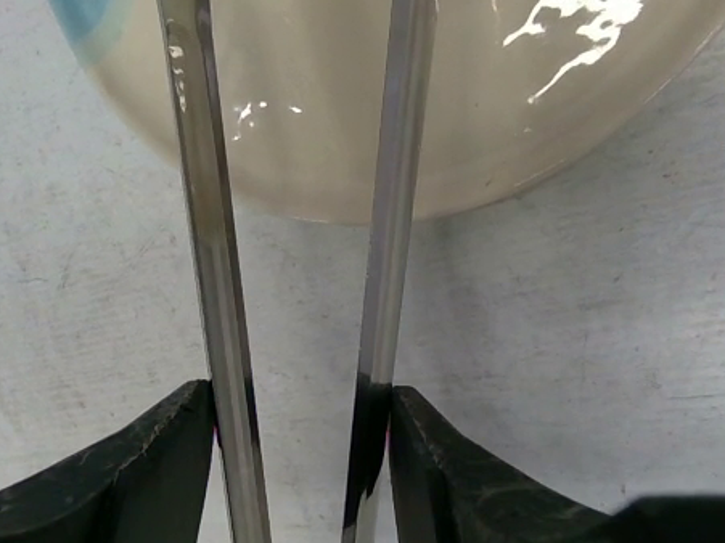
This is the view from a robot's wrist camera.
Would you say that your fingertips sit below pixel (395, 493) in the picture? no
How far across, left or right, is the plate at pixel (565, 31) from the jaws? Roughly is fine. 6cm right
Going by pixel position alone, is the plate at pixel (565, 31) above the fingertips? yes
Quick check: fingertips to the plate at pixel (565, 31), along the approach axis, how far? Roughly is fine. 7cm
